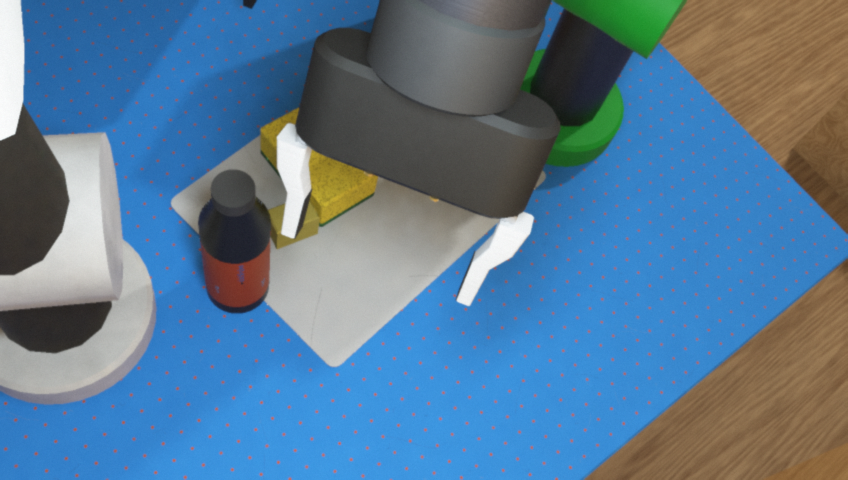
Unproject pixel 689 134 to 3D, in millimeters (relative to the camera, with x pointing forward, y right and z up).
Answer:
(914, 268, 107)

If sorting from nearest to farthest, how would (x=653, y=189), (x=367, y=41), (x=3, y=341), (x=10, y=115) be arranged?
(x=10, y=115)
(x=367, y=41)
(x=3, y=341)
(x=653, y=189)

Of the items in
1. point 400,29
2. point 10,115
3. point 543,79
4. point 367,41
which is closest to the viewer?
point 10,115

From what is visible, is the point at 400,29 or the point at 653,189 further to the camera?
the point at 653,189

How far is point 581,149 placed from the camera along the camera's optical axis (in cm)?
84.3

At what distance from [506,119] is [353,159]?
77mm

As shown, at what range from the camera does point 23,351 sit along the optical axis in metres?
0.68

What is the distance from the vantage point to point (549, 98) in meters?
0.83

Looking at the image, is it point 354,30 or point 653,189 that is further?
point 653,189

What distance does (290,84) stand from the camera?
2.831 ft

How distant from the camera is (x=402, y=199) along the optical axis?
0.82m

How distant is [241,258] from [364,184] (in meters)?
0.16

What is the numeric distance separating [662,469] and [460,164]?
1.31 metres

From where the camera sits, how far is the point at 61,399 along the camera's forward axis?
0.68 meters

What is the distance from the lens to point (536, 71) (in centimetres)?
84.6

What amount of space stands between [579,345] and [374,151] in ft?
1.37

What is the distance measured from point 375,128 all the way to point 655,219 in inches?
19.85

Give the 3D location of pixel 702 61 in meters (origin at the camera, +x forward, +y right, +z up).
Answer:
(2.036, 0.626, 0.401)

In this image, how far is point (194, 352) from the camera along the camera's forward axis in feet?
2.40

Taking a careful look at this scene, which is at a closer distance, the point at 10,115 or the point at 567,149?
the point at 10,115

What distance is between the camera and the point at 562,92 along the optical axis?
2.655 ft

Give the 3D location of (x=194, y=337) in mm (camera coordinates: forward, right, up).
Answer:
(737, -187, -79)
